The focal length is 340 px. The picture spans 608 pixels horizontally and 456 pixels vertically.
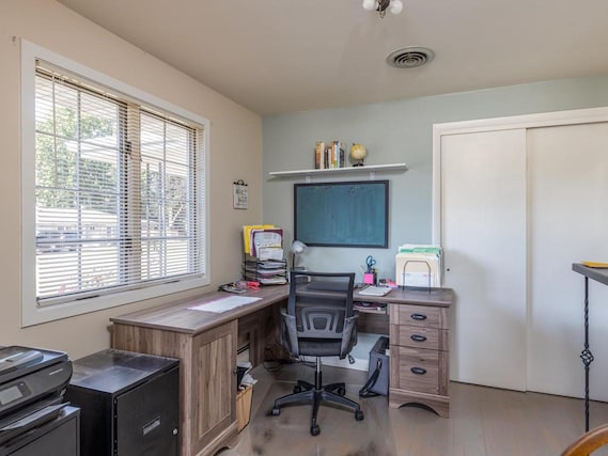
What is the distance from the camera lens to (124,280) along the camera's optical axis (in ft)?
7.26

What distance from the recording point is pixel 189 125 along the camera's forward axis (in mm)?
2719

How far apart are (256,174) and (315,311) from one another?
172 centimetres

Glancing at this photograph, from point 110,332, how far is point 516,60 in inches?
124

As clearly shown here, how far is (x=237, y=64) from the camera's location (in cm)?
246

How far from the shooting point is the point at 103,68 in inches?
80.2

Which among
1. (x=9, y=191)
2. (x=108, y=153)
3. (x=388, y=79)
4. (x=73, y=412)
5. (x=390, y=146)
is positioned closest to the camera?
(x=73, y=412)

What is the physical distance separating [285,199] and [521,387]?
2.65m

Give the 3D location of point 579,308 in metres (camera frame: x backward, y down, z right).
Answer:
(-2.61, 0.62, 2.15)

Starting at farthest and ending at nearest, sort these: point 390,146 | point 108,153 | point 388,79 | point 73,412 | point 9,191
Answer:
point 390,146, point 388,79, point 108,153, point 9,191, point 73,412

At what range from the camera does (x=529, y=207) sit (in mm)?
2765

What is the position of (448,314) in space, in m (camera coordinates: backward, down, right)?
(-2.41, 0.61, 1.02)

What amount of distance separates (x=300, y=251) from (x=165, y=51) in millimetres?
1927

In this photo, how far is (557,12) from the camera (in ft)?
5.89

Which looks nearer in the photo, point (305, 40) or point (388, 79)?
point (305, 40)

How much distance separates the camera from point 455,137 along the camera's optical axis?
9.71 feet

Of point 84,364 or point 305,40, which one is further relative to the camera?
point 305,40

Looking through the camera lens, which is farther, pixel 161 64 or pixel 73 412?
pixel 161 64

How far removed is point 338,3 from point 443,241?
2064mm

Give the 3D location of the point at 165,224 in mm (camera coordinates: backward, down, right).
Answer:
(-2525, -23, -999)

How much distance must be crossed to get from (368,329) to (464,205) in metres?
1.41

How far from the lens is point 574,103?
2.60m

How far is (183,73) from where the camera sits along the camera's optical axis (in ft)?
8.51
